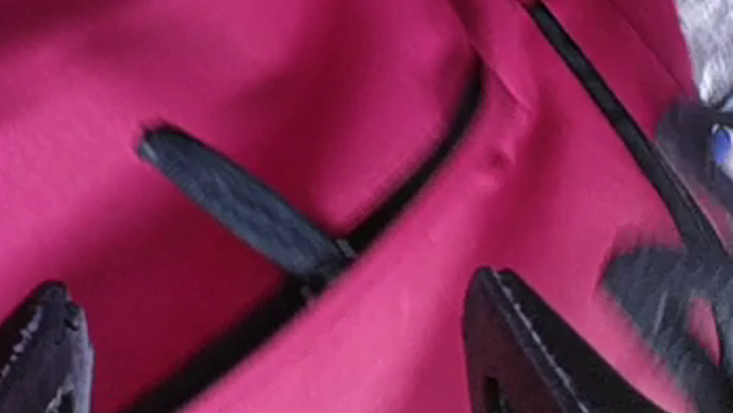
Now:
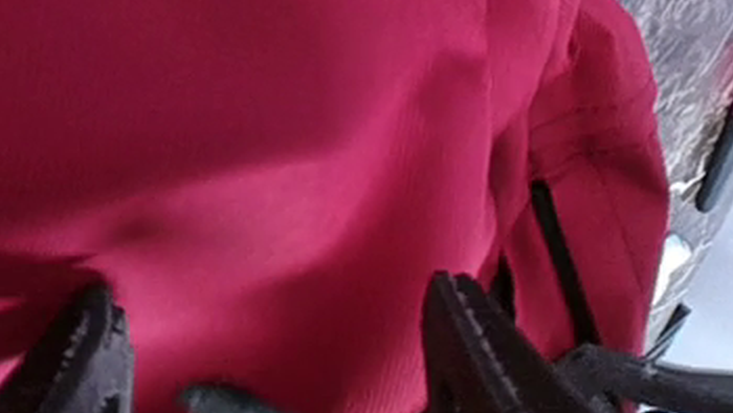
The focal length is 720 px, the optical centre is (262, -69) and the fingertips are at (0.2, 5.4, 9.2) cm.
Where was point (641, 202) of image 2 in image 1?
out of view
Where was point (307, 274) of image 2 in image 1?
[277, 73]
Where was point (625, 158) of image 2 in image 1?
out of view
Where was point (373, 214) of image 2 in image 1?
[320, 16]
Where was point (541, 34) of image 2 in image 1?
out of view
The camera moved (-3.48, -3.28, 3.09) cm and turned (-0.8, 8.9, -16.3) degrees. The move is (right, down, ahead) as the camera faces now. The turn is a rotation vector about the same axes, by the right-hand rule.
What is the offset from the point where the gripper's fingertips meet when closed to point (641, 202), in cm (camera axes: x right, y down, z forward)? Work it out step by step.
Match in image 1: out of view, so can't triangulate
Depth ≈ 16.4 cm
Right of the camera ≈ 10.1 cm
Down from the camera ≈ 7.2 cm
From the fingertips = (right, down, depth) − fingertips = (10.1, 7.2, 16.4) − (0.2, 5.4, 9.2) = (9.9, 1.8, 7.2) cm
Between the fingers? no
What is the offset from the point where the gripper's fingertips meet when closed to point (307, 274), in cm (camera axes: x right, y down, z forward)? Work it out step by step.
Match in image 1: (277, 73)
Lens distortion: too large to triangulate
Depth ≈ 10.9 cm
Right of the camera ≈ 0.7 cm
Down from the camera ≈ 5.6 cm
From the fingertips = (right, down, depth) − fingertips = (0.7, 5.6, 10.9) − (0.2, 5.4, 9.2) = (0.5, 0.2, 1.7) cm
Between the fingers? maybe
